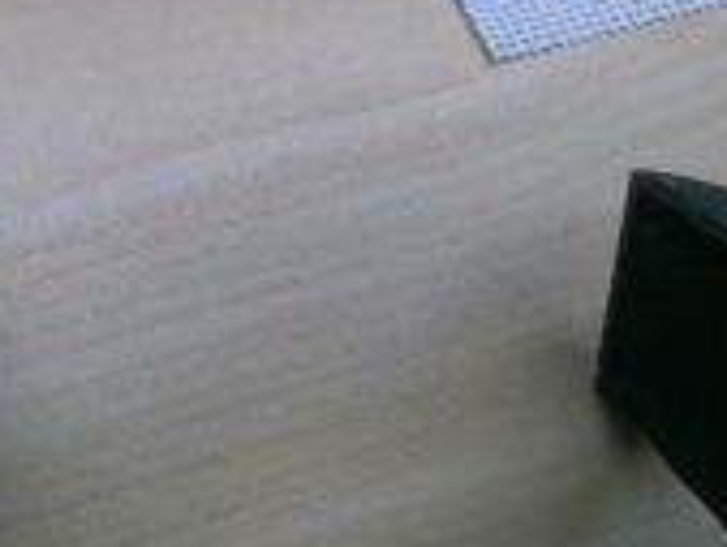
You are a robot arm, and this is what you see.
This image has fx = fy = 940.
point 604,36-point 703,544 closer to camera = Point 703,544.
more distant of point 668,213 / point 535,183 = Point 535,183.
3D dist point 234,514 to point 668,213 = 50 millimeters.
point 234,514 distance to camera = 97 millimeters.
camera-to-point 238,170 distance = 112 millimeters.
